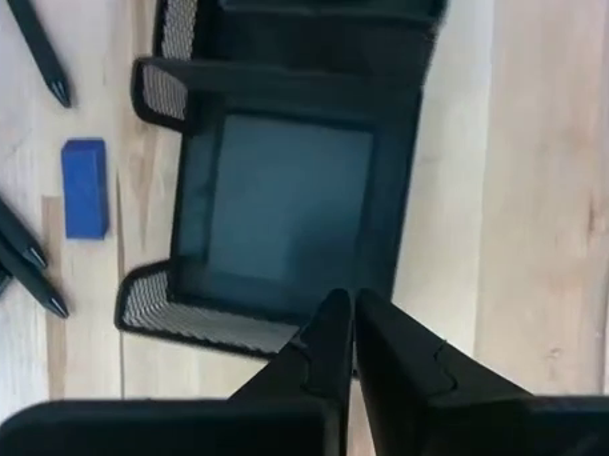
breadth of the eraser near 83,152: 0.022 m
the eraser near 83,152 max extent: 0.050 m
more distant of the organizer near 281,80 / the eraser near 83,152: the eraser
